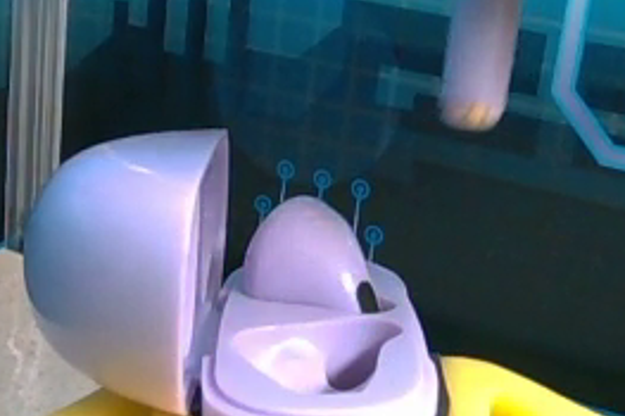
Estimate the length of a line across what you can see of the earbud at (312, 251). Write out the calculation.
Actual size ≈ 1.1 cm
Edge pixels: (250, 243), (365, 259)
Size in pixels = √((365 − 250)² + (259 − 243)²) = 116 px
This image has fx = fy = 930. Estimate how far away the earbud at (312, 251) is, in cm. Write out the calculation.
Distance from the camera = focal length × actual size ÷ size in pixels = 930 × 1.1 ÷ 116 = 8.8 cm
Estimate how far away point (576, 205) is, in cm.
74.4
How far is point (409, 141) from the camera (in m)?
0.792
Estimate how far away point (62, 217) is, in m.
0.076
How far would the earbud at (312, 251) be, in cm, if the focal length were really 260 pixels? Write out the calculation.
Distance from the camera = focal length × actual size ÷ size in pixels = 260 × 1.1 ÷ 116 = 2.5 cm
